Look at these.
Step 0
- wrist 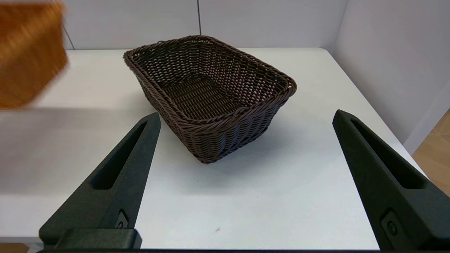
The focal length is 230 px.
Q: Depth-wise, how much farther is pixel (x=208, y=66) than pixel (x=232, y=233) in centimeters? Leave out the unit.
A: 25.6
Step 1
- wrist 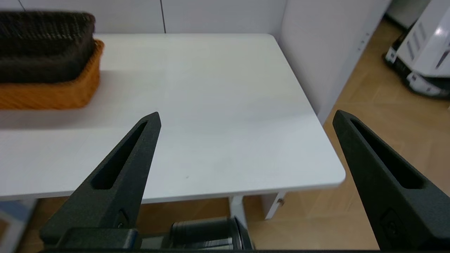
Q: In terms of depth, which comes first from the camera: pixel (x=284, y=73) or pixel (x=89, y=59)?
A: pixel (x=89, y=59)
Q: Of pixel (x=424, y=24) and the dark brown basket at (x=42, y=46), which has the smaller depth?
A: dark brown basket at (x=42, y=46)
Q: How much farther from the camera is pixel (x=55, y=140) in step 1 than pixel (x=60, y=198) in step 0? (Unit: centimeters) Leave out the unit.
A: 14.5
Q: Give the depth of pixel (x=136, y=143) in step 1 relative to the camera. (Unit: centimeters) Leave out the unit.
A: 10.0
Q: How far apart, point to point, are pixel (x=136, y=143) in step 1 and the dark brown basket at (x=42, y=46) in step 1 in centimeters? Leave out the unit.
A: 65.2
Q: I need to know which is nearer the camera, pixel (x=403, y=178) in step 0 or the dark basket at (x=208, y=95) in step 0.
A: pixel (x=403, y=178) in step 0
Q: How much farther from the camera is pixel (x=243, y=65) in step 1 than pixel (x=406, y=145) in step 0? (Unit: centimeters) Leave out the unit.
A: 30.3
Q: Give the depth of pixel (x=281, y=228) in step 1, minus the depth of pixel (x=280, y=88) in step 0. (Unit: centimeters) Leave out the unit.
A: 63.7
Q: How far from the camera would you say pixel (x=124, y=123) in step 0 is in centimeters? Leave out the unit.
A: 44.6
